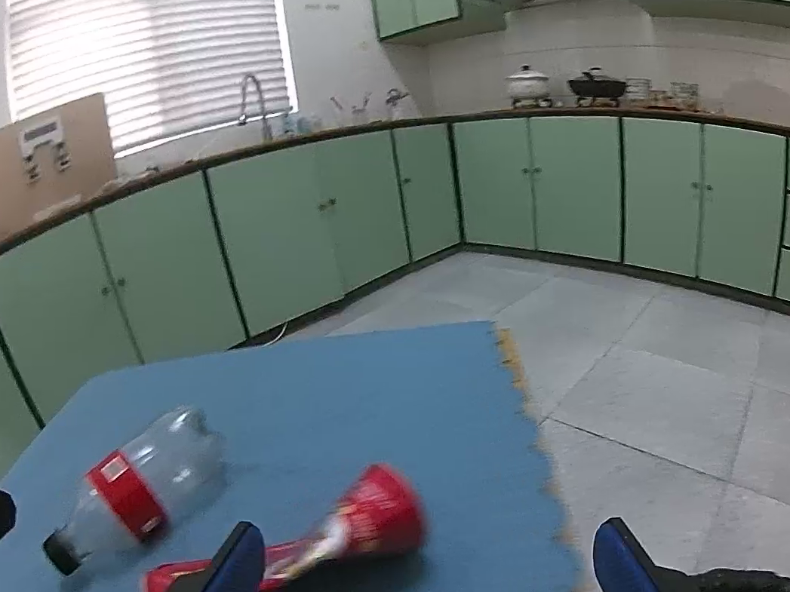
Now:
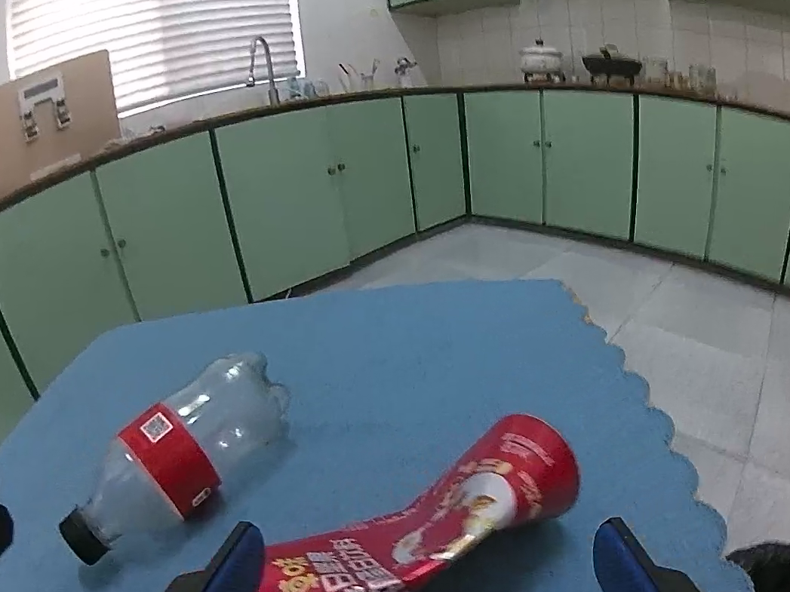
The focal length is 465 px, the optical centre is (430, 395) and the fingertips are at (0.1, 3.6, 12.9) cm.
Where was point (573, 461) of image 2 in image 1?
[417, 505]
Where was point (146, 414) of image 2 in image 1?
[107, 458]
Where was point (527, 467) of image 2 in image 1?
[368, 510]
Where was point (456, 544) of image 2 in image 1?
[289, 569]
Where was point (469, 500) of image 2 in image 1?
[314, 535]
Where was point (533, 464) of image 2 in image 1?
[375, 508]
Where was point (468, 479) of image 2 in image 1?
[326, 517]
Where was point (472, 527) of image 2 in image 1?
[305, 557]
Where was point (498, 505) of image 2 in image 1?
[329, 540]
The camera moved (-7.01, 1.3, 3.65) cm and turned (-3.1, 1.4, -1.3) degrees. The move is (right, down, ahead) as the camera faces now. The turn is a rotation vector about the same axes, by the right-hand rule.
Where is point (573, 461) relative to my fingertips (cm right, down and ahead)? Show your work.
In image 1: (417, 505)
Lens distortion: small
Corrected for the turn = (417, 505) rotated by (3.1, -1.4, 1.3) degrees = (404, 478)
Parallax in x = 404 − 573 = -169 px
Pixels from centre = 404 − 430 = -26 px
Depth = (focal length × move right − pixels from centre × move ahead) ÷ parallax = (465 × (-7.01) − (-26) × 3.65) ÷ (-169) = (-3259.65 − (-94.9)) ÷ (-169) = -3164.75 ÷ (-169) = 18.7 cm
Right of the camera ≈ 6.0 cm
Down from the camera ≈ 2.8 cm
Offset = (right, down, depth) − fingertips = (6.0, 2.8, 18.7) − (0.1, 3.6, 12.9) = (5.9, -0.8, 5.8) cm
If I closed now, would that point be between the fingertips? no
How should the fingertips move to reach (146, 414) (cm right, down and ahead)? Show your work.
In image 1: (107, 458)
Lens distortion: too large to triangulate
Depth ≈ 21.3 cm
Right of the camera ≈ -15.1 cm
Down from the camera ≈ 1.0 cm
Offset = (right, down, depth) − fingertips = (-15.1, 1.0, 21.3) − (0.1, 3.6, 12.9) = (-15.2, -2.6, 8.4) cm
If I closed now, would that point be between the fingertips? no
